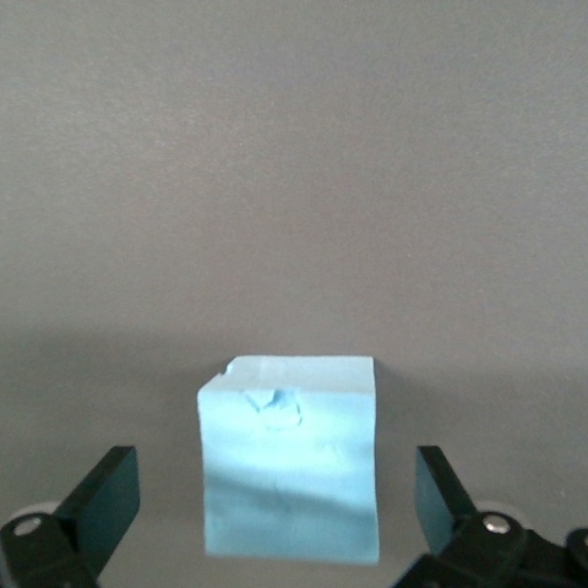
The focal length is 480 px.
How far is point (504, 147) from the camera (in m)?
0.198
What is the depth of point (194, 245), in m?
0.214
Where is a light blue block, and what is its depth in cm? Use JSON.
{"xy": [286, 422], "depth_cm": 15.6}
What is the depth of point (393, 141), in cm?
20.2
